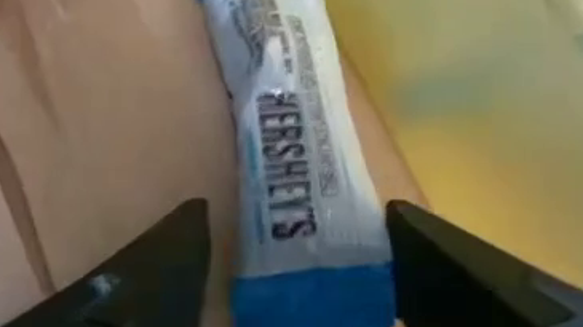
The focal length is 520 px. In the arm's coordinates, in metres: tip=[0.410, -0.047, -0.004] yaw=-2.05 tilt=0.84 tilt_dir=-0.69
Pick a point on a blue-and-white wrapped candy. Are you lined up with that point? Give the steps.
Blue-and-white wrapped candy: pixel (286, 201)
Where the gripper would land if lowered vertically: (308, 229)
Offset right in the picture ≈ -0.007 m
Offset up in the picture ≈ 0.003 m
Picture right, in the arm's axes = (cos(yaw), sin(yaw)) = (cos(-2.05), sin(-2.05)) = (-0.461, -0.887)
Picture up, in the arm's axes = (-sin(yaw), cos(yaw)) = (0.887, -0.461)
Move = offset right · picture right + offset up · picture up = -0.007 · (-0.461, -0.887) + 0.003 · (0.887, -0.461) = (0.006, 0.005) m
Target = tip + move = (0.410, -0.047) + (0.006, 0.005) = (0.416, -0.042) m
Distance to move = √(0.006² + 0.005²) = 0.008 m
Lined up (within 0.02 m)? 0.008 < 0.02, so yes
